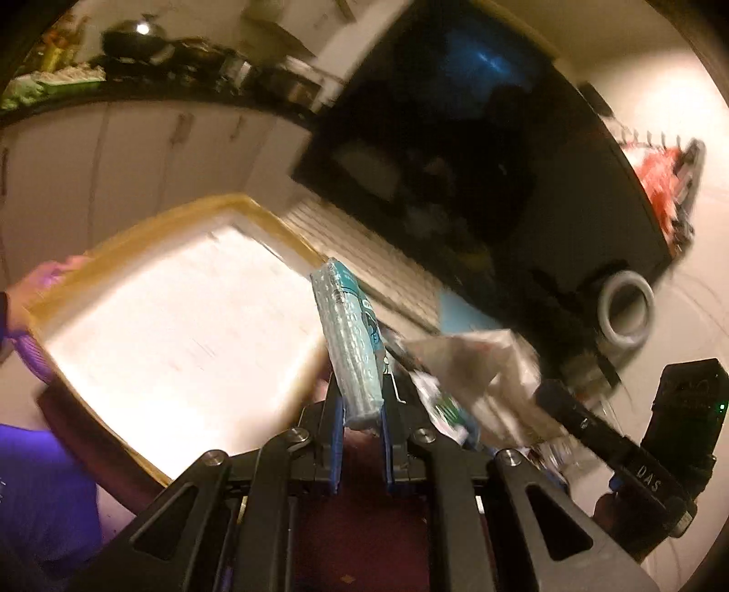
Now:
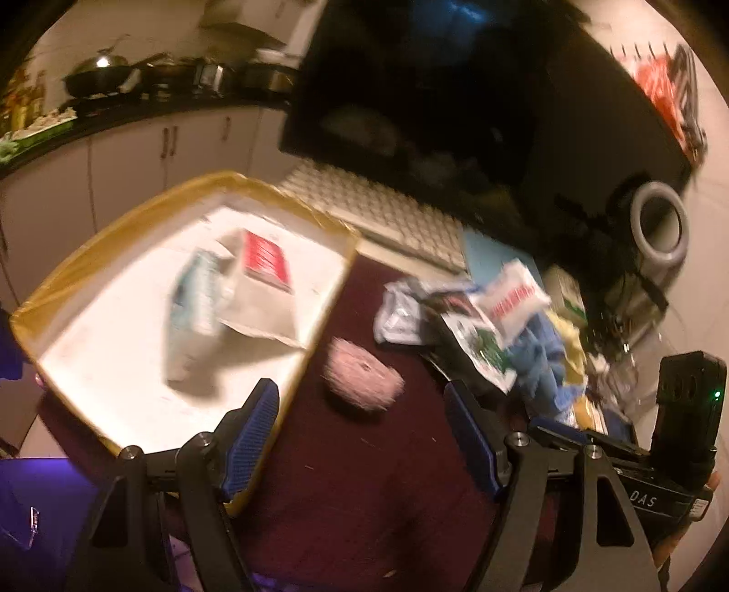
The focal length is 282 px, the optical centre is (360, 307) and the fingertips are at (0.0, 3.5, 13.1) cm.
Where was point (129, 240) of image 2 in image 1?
[143, 246]
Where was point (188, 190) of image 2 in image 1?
[207, 208]
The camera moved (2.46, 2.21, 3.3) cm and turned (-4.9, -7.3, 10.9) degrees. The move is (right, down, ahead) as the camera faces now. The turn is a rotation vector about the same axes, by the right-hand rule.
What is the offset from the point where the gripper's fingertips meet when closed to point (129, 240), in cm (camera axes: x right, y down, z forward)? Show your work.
In image 1: (143, 246)
Lens distortion: too large to triangulate
Estimated depth ≈ 17.7 cm
Right of the camera ≈ -20.0 cm
Down from the camera ≈ -5.9 cm
From the fingertips = (right, down, depth) − fingertips = (-20.0, -5.9, 17.7) − (0.0, 3.5, 13.1) = (-20.0, -9.4, 4.6) cm
Would closing now pinch that exact spot? no
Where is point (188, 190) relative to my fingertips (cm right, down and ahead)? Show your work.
In image 1: (207, 208)
Lens distortion: too large to triangulate
Estimated depth ≈ 23.3 cm
Right of the camera ≈ -17.7 cm
Down from the camera ≈ -12.1 cm
From the fingertips = (right, down, depth) − fingertips = (-17.7, -12.1, 23.3) − (0.0, 3.5, 13.1) = (-17.7, -15.6, 10.2) cm
Would closing now pinch that exact spot? no
